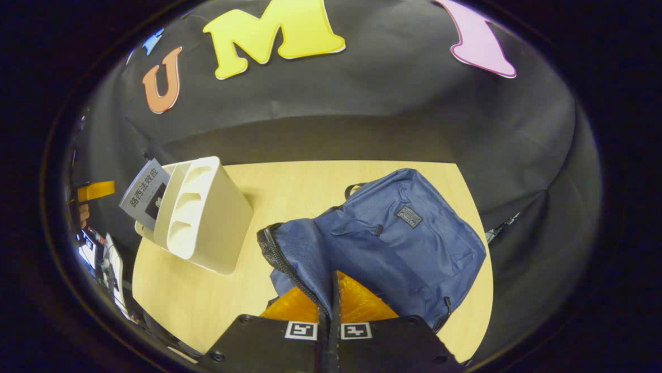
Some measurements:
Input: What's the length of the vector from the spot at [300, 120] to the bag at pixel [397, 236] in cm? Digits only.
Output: 35.9
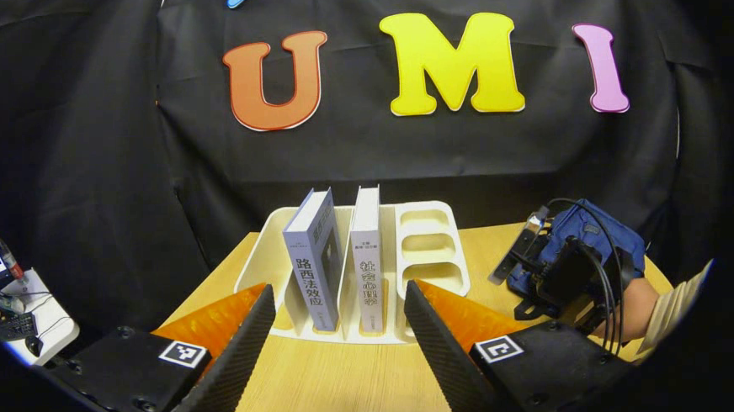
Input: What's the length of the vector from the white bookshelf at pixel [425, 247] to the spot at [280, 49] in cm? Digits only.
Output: 58.4
